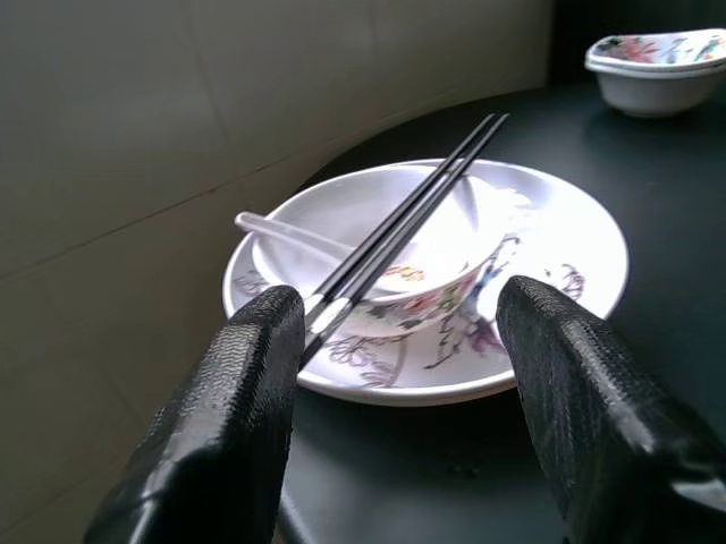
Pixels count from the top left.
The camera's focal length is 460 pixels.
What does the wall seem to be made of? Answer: The wall seems to be made of smooth tiles.
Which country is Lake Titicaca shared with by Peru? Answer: Peru shares Lake Titicaca with Bolivia.
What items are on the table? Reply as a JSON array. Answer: ["plate", "bowl", "spoon", "chopsticks", "stacked bowls"]
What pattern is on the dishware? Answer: The dishware has a floral pattern.
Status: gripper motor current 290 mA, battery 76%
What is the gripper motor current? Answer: The gripper motor current is 290 mA.
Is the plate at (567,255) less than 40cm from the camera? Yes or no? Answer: Yes.
